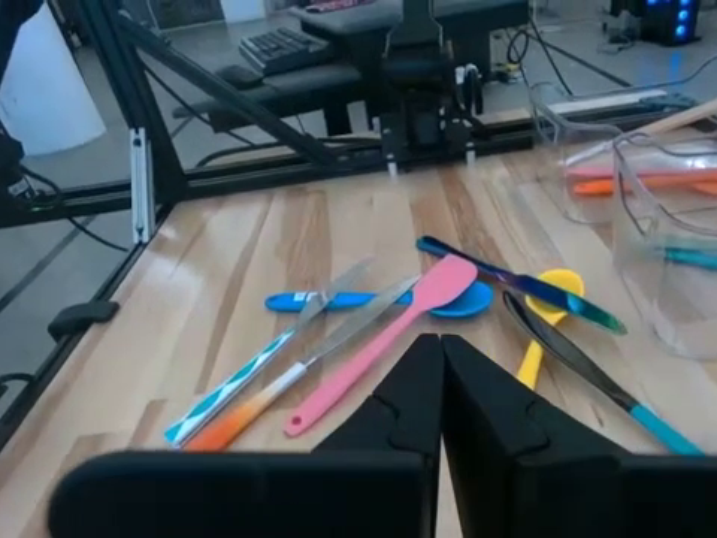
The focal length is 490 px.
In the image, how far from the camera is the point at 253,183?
2.264ft

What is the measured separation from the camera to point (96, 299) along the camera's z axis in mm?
516

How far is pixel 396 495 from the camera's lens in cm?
3.4

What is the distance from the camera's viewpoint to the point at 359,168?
675mm

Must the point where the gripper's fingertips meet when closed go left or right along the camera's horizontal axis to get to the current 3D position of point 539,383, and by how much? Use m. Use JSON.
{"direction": "right", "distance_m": 0.106}

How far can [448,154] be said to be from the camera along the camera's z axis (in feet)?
2.151

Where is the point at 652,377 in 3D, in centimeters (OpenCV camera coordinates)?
(19.7, 7.3, 31.1)

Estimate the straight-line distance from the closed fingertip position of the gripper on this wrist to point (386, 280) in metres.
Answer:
0.350

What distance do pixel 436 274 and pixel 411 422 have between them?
1.165ft

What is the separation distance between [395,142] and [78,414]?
0.477 meters

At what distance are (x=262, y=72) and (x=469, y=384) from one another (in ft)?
3.265

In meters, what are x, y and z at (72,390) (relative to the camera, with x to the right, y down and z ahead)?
(-0.228, 0.098, 0.407)

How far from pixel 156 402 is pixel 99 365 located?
0.084 metres

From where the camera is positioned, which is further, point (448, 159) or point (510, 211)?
point (448, 159)

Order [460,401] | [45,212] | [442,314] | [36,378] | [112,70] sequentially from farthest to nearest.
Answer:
[45,212]
[112,70]
[36,378]
[442,314]
[460,401]

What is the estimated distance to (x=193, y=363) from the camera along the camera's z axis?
0.406 m

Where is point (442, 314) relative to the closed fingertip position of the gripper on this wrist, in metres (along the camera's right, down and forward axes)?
(0.050, 0.018, 0.281)

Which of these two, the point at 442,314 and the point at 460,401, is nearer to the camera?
the point at 460,401

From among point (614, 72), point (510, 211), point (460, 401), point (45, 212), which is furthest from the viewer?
point (614, 72)

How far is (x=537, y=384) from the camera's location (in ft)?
1.062

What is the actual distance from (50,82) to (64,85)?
3.35 inches

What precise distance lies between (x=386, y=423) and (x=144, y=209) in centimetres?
62.5

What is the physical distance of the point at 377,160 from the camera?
2.196 feet

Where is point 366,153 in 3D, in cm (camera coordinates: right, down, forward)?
(1.3, -16.2, 68.2)

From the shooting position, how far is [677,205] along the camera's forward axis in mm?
476

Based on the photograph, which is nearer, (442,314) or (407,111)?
(442,314)

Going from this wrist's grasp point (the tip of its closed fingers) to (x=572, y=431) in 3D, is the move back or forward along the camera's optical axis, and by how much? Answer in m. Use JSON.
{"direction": "back", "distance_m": 0.046}
